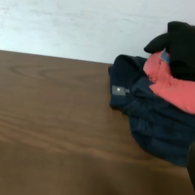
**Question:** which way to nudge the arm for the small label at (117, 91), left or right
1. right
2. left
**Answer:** 1

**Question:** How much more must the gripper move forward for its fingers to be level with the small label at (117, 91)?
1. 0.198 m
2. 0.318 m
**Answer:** 2

